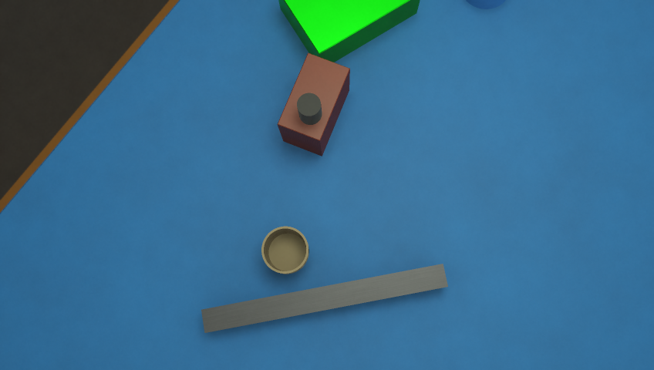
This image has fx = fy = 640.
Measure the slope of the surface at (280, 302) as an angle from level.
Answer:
about 0°
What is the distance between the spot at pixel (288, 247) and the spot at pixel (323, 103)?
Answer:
about 12.5 cm
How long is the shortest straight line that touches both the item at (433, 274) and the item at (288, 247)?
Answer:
about 1.5 cm
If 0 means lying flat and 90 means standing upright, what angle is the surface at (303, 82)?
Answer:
about 0°
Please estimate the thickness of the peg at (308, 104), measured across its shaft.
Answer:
about 1.9 cm
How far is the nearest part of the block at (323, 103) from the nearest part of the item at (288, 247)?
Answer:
about 7.1 cm
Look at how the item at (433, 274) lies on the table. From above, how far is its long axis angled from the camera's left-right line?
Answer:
about 11°
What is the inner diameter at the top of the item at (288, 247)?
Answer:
about 3.5 cm
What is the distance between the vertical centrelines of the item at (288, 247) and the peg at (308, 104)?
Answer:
about 11.0 cm
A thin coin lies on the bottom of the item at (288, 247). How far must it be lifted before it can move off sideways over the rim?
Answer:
about 2.6 cm
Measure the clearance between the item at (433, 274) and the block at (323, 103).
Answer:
about 11.3 cm
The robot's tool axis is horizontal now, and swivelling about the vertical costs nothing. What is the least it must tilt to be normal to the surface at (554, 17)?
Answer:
about 90°
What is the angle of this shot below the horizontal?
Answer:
about 79°
